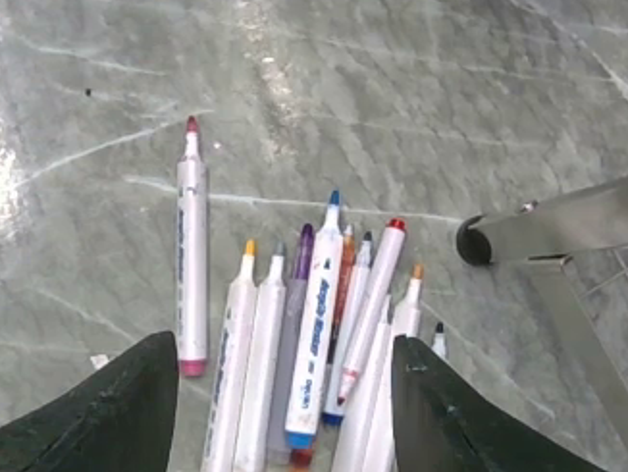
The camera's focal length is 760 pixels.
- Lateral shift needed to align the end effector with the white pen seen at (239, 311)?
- left by 0.025 m
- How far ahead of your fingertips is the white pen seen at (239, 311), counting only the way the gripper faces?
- roughly 0.113 m
